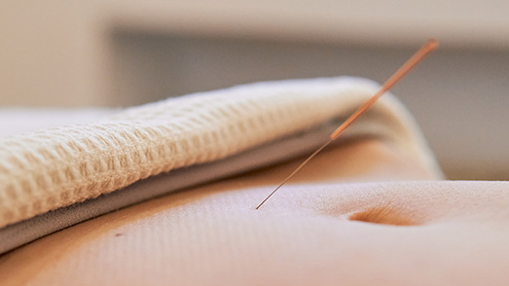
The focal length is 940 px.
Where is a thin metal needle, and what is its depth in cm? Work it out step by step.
Location: (363, 107)
Edges: (256, 208), (435, 41)
Size in the image = sqrt((435 - 256)**2 + (208 - 41)**2) = 245 px
Physical size ~ 4.8 cm
Distance from the camera = focal length * physical size / size in the image = 940 * 4.8 / 245 = 18.4 cm
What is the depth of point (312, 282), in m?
0.155
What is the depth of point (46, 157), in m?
0.176
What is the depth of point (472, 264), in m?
0.156
